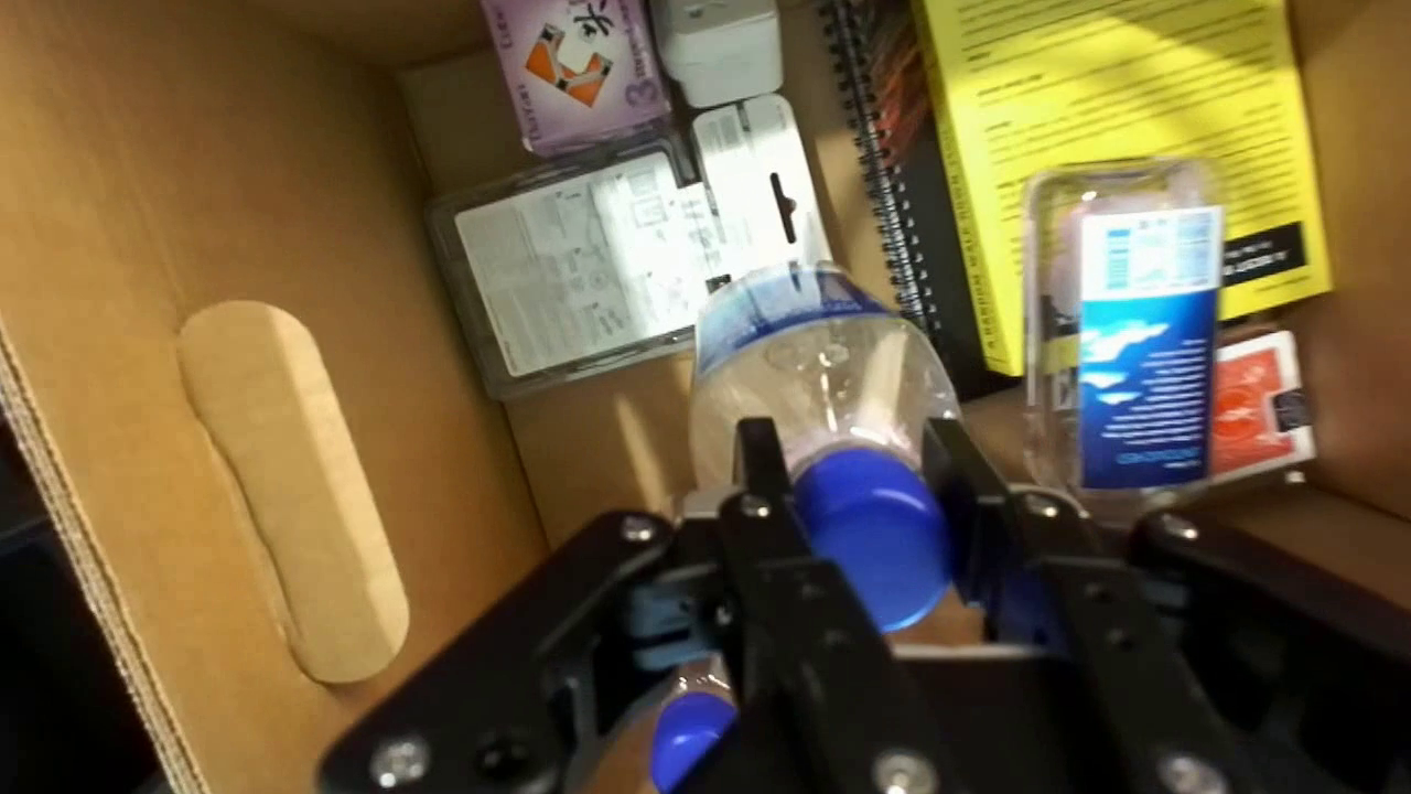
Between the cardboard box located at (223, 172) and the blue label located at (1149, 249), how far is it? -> The distance is about 29.9 cm.
